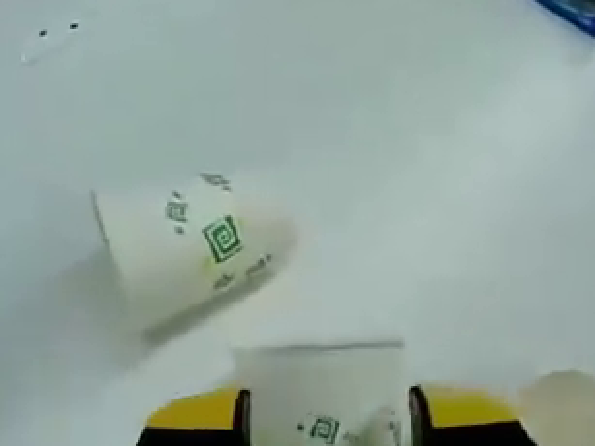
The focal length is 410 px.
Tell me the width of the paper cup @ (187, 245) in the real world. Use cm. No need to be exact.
I'd estimate 5cm.

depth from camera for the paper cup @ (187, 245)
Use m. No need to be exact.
The camera is 0.16m from the paper cup @ (187, 245).

